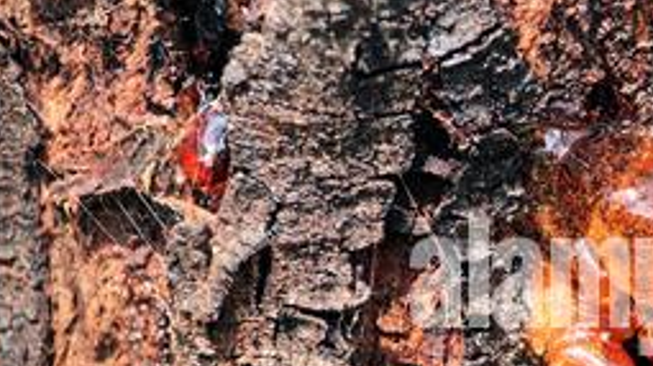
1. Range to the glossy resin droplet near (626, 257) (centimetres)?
32.6 cm
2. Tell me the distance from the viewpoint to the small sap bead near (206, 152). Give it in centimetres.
32.3 cm
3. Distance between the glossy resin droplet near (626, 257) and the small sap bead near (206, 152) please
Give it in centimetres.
6.4 cm
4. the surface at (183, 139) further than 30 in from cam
no
